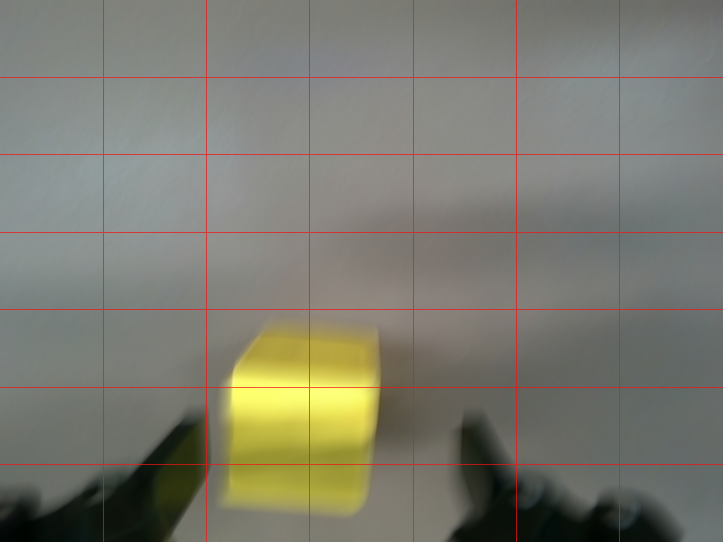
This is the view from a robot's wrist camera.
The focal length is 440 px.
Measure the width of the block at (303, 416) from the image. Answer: 4.9 centimeters.
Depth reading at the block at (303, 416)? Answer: 14.6 centimeters.
